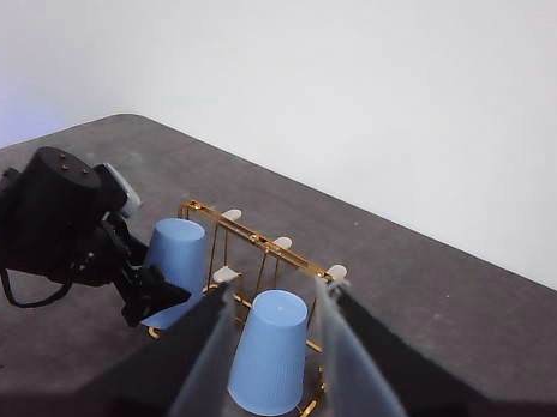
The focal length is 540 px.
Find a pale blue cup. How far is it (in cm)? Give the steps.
Pixel: (269, 360)
Edges: (263, 415), (273, 289)
Span in the image = √((273 - 263)² + (415 - 289)²) = 126 px
Physical span ≈ 12.8 cm
Depth = focal length · physical span / span in the image = 540 · 12.8 / 126 = 54.9 cm
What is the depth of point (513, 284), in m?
0.868
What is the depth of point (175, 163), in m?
1.069
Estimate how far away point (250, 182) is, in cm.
104.5
